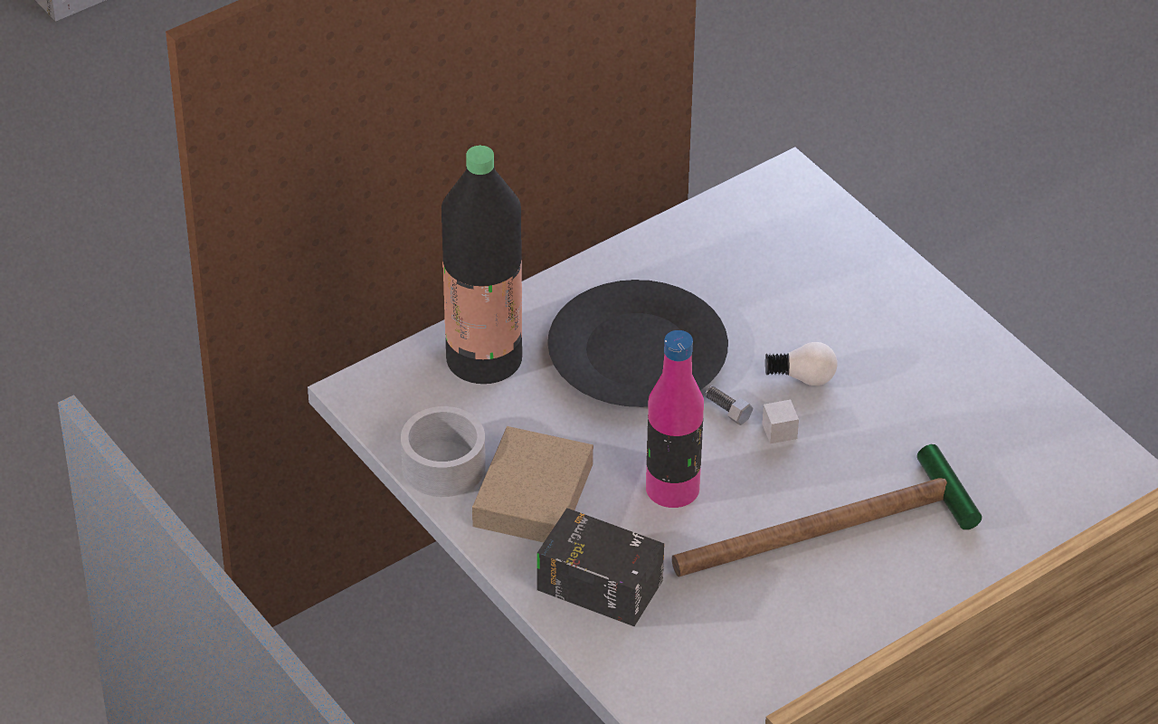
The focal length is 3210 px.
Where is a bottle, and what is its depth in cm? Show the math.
Pixel: (675, 427)
Edges: (647, 418), (702, 419)
Apparent size = √((702 - 647)² + (419 - 418)²) = 55 px
Physical size ≈ 5.8 cm
Depth = focal length × physical size / apparent size = 3210 × 5.8 / 55 = 338.5 cm
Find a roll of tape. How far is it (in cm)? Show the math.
Pixel: (437, 431)
Edges: (443, 406), (443, 496)
Apparent size = 496 - 406 = 90 px
Physical size ≈ 10.5 cm
Depth = focal length × physical size / apparent size = 3210 × 10.5 / 90 = 374.5 cm
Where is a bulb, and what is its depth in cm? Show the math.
Pixel: (804, 364)
Edges: (765, 363), (837, 363)
Apparent size = 837 - 765 = 72 px
Physical size ≈ 8.1 cm
Depth = focal length × physical size / apparent size = 3210 × 8.1 / 72 = 361.1 cm
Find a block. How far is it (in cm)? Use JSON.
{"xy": [780, 421], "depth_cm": 359.6}
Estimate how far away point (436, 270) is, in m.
4.051
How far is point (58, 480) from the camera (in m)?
4.476
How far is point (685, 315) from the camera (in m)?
3.746
